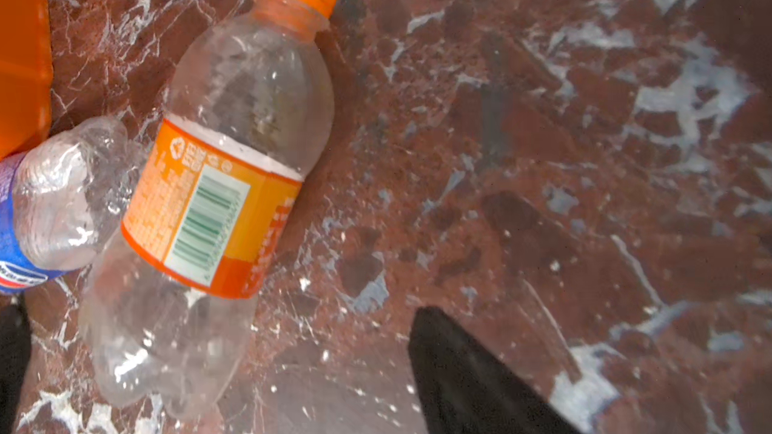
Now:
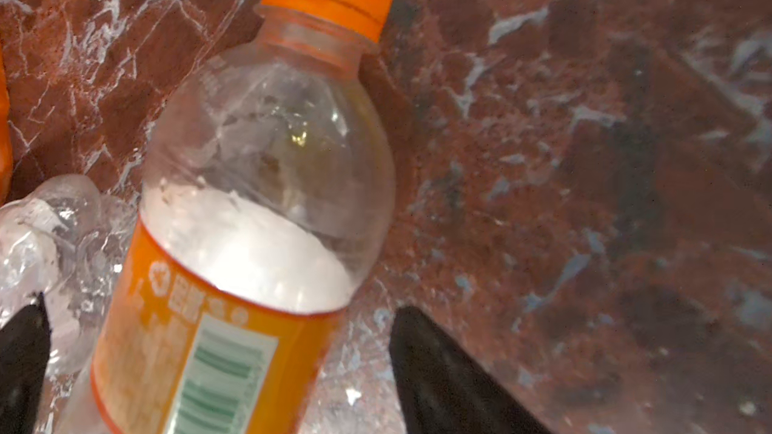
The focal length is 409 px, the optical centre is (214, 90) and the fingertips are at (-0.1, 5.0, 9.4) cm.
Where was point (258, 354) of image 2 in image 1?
[236, 194]
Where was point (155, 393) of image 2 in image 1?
[168, 219]
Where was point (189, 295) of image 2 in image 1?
[196, 154]
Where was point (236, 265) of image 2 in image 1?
[226, 142]
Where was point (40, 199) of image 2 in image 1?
[84, 128]
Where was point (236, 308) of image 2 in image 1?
[225, 161]
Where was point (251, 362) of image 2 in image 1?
[232, 199]
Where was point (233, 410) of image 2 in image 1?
[219, 230]
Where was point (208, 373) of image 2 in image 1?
[204, 203]
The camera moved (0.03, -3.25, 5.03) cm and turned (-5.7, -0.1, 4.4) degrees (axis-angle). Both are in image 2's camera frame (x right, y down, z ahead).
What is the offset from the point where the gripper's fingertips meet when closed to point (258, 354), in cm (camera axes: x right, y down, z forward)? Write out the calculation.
Match in image 1: (236, 194)
Lens distortion: small
Corrected for the turn = (236, 194) rotated by (5.7, 0.1, -4.4) degrees = (242, 150)
Parallax in y = 150 - 354 = -204 px
Pixels from centre = 150 - 90 = 60 px
Depth = (focal length · move down - pixels from centre · move ahead) / parallax = (409 · (-3.25) - 60 · 5.03) / (-204) = (-1329.25 - 301.8) / (-204) = -1631.05 / (-204) = 8.0 cm
Right of the camera ≈ 0.9 cm
Down from the camera ≈ 4.8 cm
From the fingertips = (right, down, depth) - fingertips = (0.9, 4.8, 8.0) - (-0.1, 5.0, 9.4) = (1.0, -0.2, -1.4) cm
Between the fingers? yes
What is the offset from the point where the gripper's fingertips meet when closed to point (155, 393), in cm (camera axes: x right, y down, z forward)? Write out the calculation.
Match in image 1: (168, 219)
Lens distortion: small
Corrected for the turn = (168, 219) rotated by (5.7, 0.1, -4.4) degrees = (178, 179)
Parallax in y = 179 - 393 = -214 px
Pixels from centre = 179 - 90 = 89 px
Depth = (focal length · move down - pixels from centre · move ahead) / parallax = (409 · (-3.25) - 89 · 5.03) / (-214) = (-1329.25 - 447.67) / (-214) = -1776.92 / (-214) = 8.3 cm
Right of the camera ≈ -1.2 cm
Down from the camera ≈ 5.8 cm
From the fingertips = (right, down, depth) - fingertips = (-1.2, 5.8, 8.3) - (-0.1, 5.0, 9.4) = (-1.1, 0.8, -1.1) cm
Between the fingers? yes
